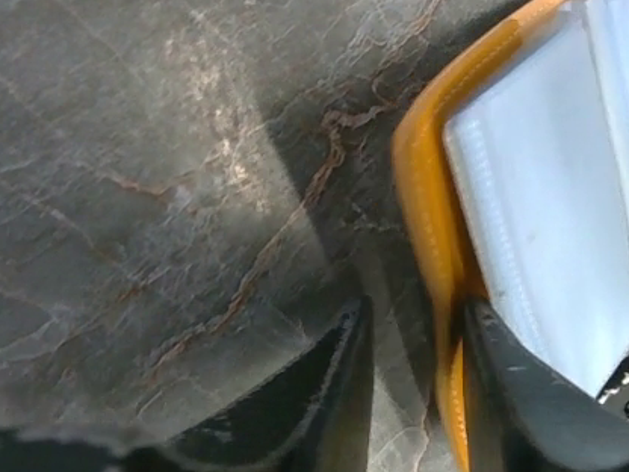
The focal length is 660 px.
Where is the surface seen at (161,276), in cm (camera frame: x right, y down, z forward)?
(-2.8, 0.8, 13.1)

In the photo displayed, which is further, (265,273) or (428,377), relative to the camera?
(428,377)

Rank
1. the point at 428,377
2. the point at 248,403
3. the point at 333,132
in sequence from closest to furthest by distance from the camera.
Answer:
1. the point at 248,403
2. the point at 333,132
3. the point at 428,377

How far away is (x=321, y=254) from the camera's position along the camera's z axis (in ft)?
0.476

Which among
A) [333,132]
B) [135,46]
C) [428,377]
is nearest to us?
[135,46]

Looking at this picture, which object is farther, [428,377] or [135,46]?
[428,377]

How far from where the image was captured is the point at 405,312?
16.0 centimetres

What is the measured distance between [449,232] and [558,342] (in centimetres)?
4.2

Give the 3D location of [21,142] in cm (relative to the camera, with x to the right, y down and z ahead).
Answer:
(-4.7, -1.5, 11.6)

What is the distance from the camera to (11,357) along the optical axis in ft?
0.402

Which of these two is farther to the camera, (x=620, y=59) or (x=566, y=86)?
(x=620, y=59)

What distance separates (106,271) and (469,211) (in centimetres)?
6.8

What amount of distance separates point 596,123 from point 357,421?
0.093 m

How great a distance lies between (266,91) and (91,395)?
0.217 feet

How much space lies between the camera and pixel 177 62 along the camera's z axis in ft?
0.404

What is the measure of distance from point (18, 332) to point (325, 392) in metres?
0.060

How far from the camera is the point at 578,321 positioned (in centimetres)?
14.9

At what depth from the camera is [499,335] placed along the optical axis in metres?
0.113

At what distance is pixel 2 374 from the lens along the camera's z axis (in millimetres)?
123

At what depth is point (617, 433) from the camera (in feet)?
0.234

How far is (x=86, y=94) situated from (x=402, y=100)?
0.064 metres

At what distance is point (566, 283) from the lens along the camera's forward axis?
0.144m

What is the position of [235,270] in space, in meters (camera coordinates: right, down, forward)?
(-0.015, 0.007, 0.137)
